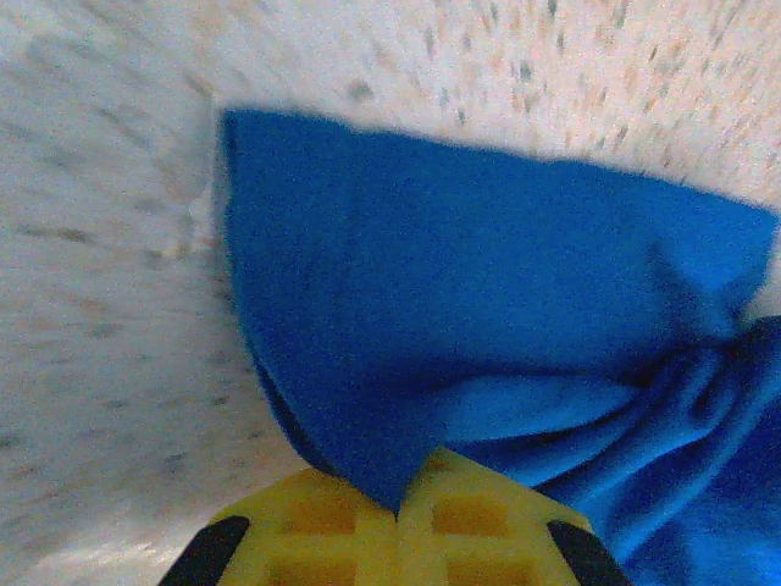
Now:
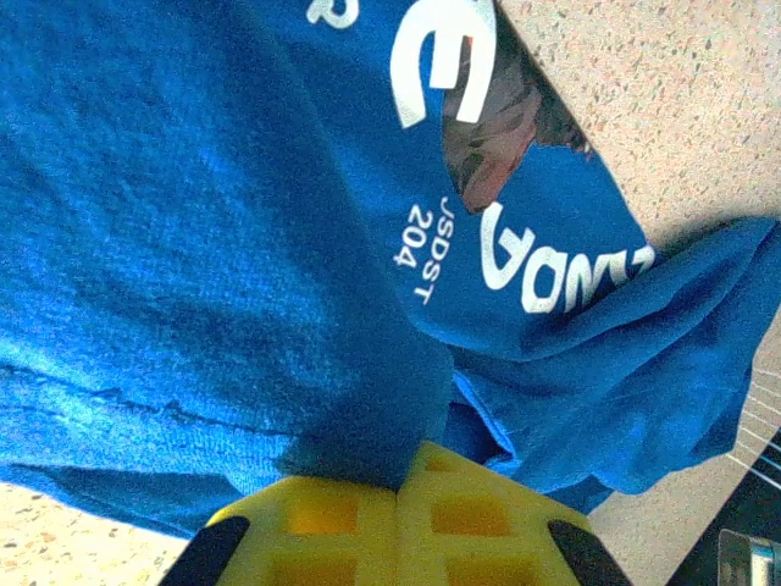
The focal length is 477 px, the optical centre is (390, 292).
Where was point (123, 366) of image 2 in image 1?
out of view
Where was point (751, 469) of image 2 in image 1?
out of view
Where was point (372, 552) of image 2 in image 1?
on the gripper
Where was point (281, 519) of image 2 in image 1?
on the gripper
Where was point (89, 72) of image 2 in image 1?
out of view
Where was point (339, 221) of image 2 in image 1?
moved
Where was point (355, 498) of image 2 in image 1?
on the gripper
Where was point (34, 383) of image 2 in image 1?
out of view
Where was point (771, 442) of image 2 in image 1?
out of view
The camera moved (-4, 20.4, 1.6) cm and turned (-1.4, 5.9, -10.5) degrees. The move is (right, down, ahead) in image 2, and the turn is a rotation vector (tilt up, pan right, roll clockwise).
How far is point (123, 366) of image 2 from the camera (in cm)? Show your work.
In image 1: out of view, so can't triangulate
Depth by eye ≈ 8.4 cm
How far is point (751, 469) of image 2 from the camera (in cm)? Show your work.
In image 1: out of view, so can't triangulate
Depth by eye ≈ 53.8 cm
